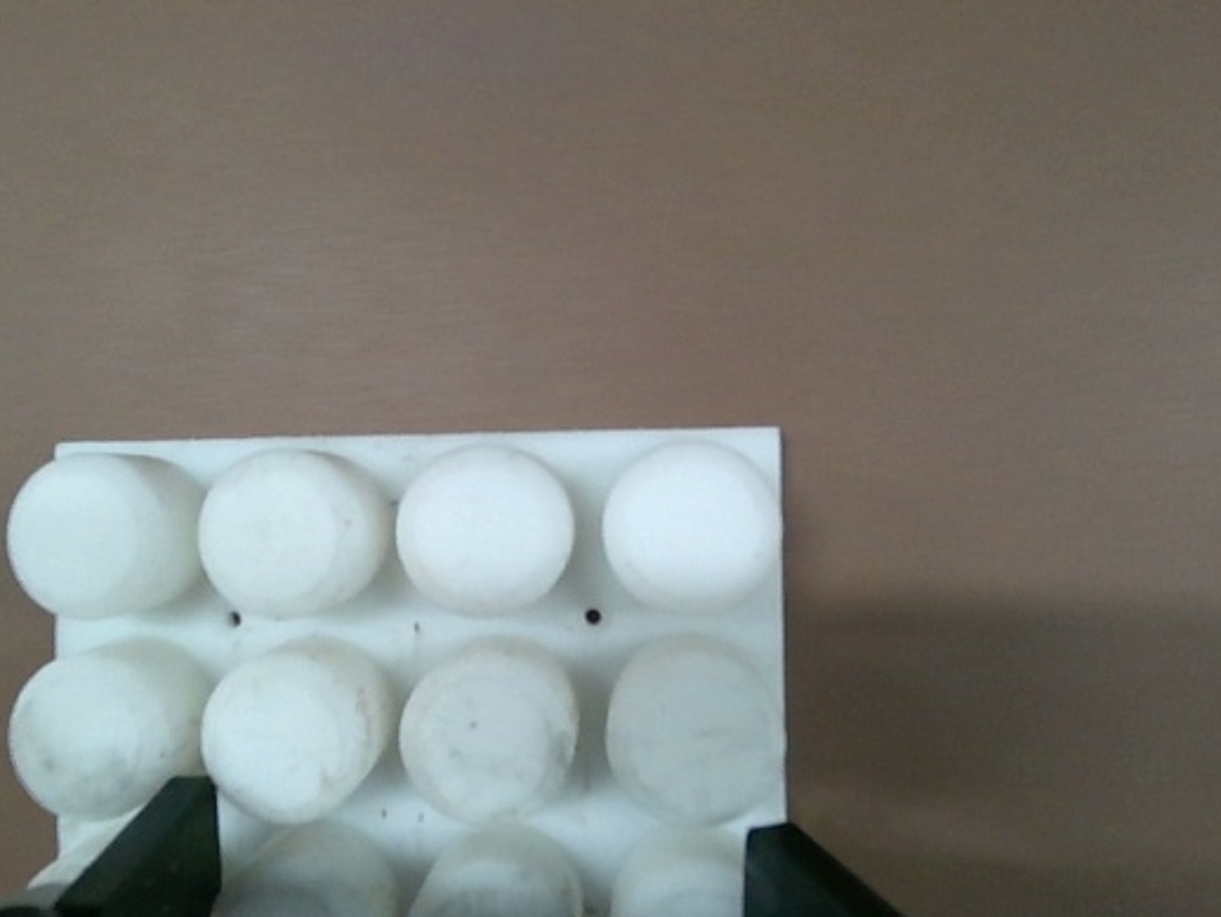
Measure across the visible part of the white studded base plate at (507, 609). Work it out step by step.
Real span: about 11.7 cm
Opposite edges: (12, 737), (781, 728)
Apparent span = sqrt((781 - 12)^2 + (737 - 728)^2) = 769 px
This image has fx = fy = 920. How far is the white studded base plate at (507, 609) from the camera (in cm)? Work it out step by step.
Depth = focal length * real span / apparent span = 920 * 11.7 / 769 = 14.0 cm
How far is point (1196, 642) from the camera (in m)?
0.151
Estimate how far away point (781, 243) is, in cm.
15.8
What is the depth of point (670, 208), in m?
0.160
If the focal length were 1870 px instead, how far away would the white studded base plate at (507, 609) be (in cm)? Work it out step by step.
Depth = focal length * real span / apparent span = 1870 * 11.7 / 769 = 28.5 cm
